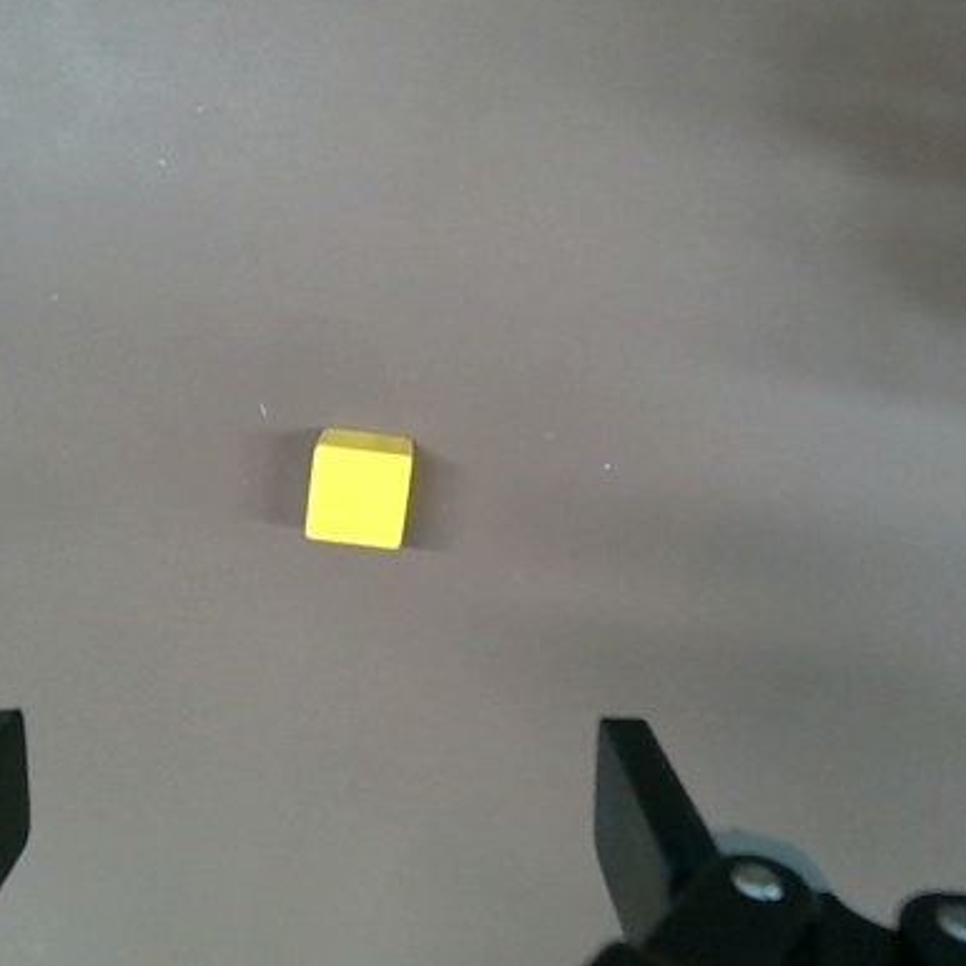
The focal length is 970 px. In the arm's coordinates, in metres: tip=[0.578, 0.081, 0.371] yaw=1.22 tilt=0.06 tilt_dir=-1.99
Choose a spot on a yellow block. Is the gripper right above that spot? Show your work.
Yellow block: at (360, 490)
Spot straight below the gripper: (398, 419)
Gap right in the image ≈ -0.018 m
Gap up in the image ≈ -0.029 m
Image right, in the arm's axes = (cos(yaw), sin(yaw)) = (cos(1.22), sin(1.22)) = (0.344, 0.939)
Image up, in the arm's axes = (-sin(yaw), cos(yaw)) = (-0.939, 0.344)
Move = gap right · image right + gap up · image up = -0.018 · (0.344, 0.939) + (-0.029) · (-0.939, 0.344) = (0.021, -0.027) m
Target = tip + move = (0.578, 0.081) + (0.021, -0.027) = (0.599, 0.054) m
Length of the move = √(0.021² + (-0.027)²) = 0.034 m
Lined up (within 0.02 m)? 0.034 ≥ 0.02, so no
